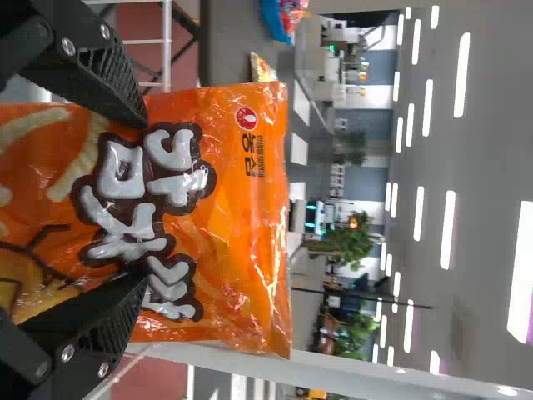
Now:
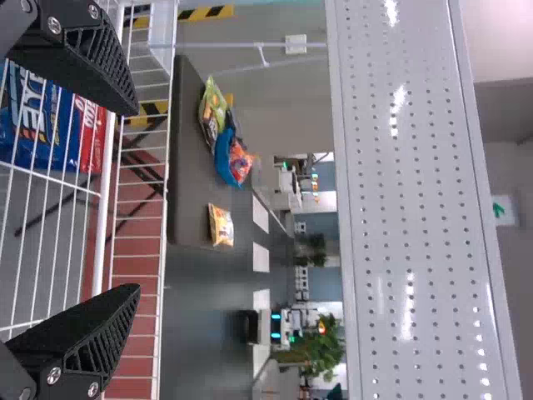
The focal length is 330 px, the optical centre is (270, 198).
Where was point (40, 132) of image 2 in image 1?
out of view
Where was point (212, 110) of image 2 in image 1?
out of view
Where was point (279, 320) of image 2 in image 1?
[315, 210]
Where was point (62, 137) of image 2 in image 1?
out of view
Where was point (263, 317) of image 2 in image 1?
[299, 207]
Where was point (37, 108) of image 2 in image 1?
out of view
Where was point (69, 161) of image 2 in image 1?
out of view
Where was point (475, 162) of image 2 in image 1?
out of view
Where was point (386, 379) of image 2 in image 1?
out of view
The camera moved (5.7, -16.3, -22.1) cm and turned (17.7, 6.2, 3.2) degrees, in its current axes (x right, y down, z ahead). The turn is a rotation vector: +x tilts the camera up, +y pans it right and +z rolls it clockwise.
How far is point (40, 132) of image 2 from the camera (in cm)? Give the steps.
Same point in image 1: out of view, so can't triangulate
Depth ≈ 44.0 cm
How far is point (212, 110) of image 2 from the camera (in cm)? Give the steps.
Same point in image 1: out of view, so can't triangulate
Depth ≈ 150.0 cm
